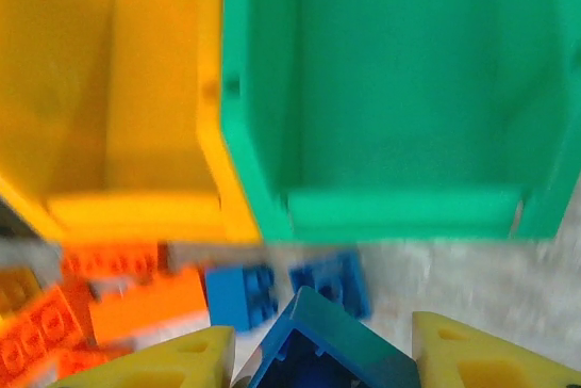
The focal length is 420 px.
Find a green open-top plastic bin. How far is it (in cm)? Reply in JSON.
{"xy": [413, 90], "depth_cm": 20.8}
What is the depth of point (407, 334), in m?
0.081
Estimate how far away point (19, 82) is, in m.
0.193
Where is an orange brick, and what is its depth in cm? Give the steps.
Position in the image: (169, 297)
Endpoints: (141, 286), (154, 325)
Apparent span = √((154 - 141)² + (325 - 286)²) = 41 px
Real span ≈ 2.0 cm
Distance = focal length × real span / apparent span = 420 × 2.0 / 41 = 20.5 cm
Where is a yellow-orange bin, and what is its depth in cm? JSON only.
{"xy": [96, 138], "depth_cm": 23.9}
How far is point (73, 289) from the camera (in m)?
0.229
